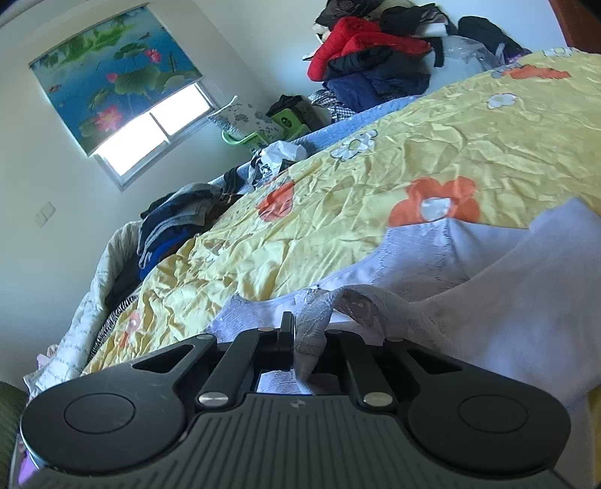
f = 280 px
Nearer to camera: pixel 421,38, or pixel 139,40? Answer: Pixel 421,38.
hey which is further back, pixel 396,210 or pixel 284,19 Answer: Pixel 284,19.
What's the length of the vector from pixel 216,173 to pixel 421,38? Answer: About 1.76 m.
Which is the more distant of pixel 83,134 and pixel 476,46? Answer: Pixel 83,134.
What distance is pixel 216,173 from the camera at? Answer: About 2.14 m.
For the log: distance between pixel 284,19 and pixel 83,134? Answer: About 1.79 m.
